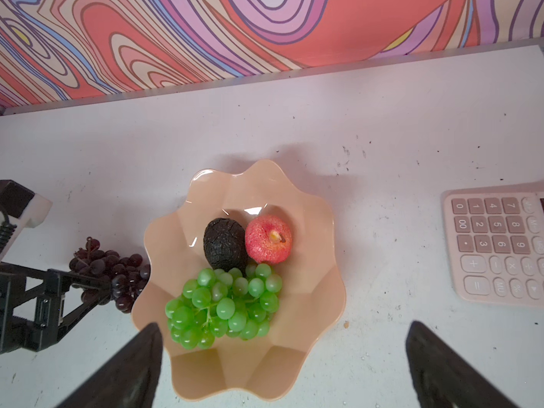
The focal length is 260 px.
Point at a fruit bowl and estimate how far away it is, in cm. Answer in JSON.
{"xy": [240, 366], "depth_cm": 28.8}
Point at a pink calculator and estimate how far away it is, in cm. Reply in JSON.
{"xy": [541, 247], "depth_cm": 29.4}
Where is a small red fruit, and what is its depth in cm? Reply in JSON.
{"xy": [268, 238], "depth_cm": 32.0}
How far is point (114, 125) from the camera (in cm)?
52.7
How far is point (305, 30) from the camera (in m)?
0.455
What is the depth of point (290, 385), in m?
0.248
